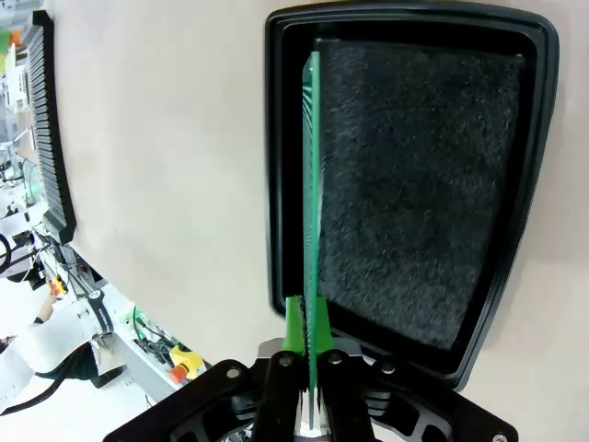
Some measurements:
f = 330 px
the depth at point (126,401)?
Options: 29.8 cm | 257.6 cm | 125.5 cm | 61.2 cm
257.6 cm

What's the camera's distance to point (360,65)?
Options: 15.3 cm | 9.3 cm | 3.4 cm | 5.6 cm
15.3 cm

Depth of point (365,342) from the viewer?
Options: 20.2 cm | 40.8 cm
20.2 cm

